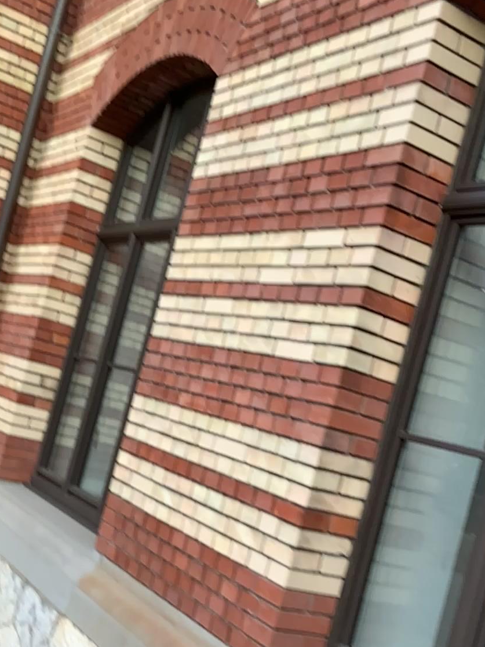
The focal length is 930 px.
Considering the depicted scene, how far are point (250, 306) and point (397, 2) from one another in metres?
1.24

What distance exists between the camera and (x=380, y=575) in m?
3.30

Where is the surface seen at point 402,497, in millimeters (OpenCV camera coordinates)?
(578, 629, 3321)

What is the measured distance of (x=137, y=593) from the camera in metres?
3.85

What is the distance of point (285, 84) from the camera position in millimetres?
3964

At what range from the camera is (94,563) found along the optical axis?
14.4 ft

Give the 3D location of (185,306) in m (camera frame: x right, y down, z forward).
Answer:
(-0.26, -0.08, 4.16)

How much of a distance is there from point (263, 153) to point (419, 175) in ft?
3.04

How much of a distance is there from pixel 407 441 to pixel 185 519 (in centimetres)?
98

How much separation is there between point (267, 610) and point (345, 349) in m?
0.93

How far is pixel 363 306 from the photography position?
318cm

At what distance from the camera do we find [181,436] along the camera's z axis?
12.7ft

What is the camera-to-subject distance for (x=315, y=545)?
3086mm

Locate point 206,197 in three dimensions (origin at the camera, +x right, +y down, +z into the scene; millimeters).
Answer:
(-163, -570, 4269)

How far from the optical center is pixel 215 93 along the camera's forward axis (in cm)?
455

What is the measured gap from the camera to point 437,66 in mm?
3257
